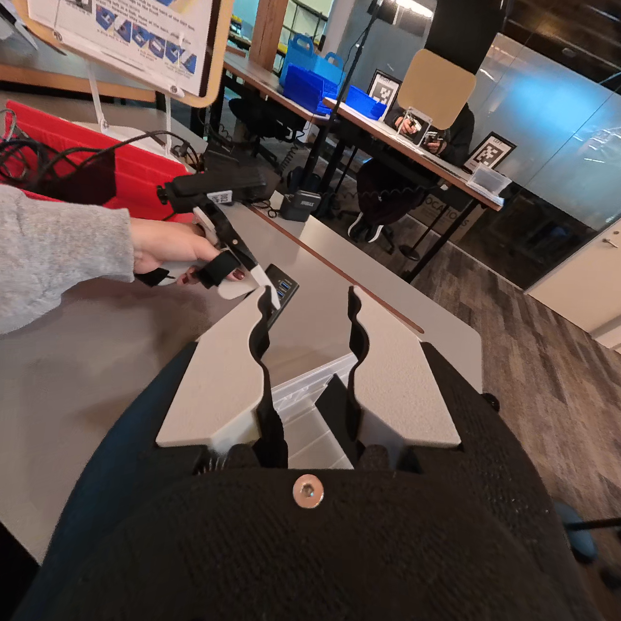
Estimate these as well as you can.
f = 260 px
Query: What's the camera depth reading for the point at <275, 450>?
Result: 301 mm
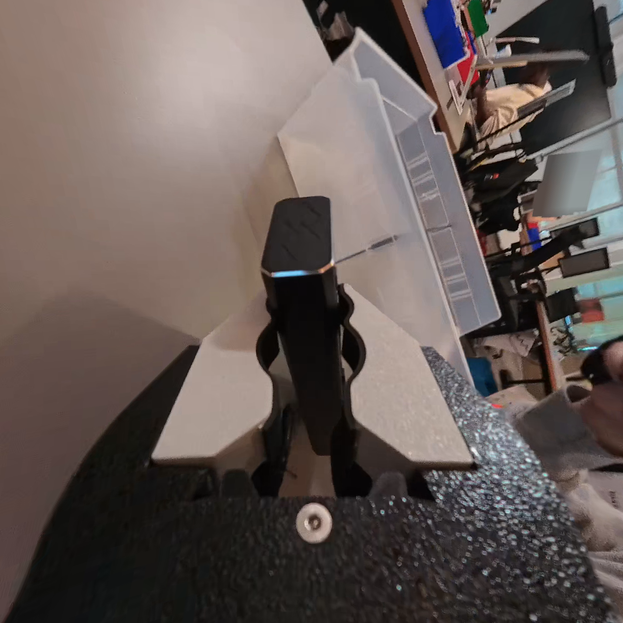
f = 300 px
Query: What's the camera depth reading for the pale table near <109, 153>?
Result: 166 mm
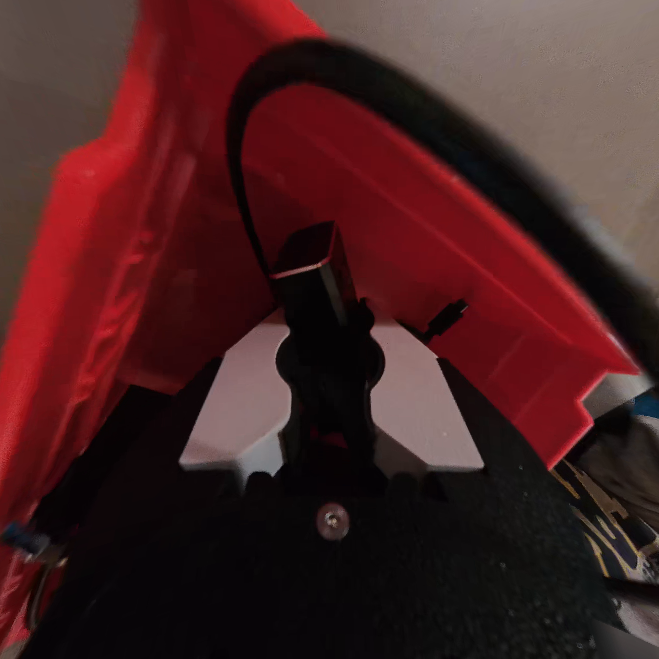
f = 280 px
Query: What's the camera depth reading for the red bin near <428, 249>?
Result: 132 mm
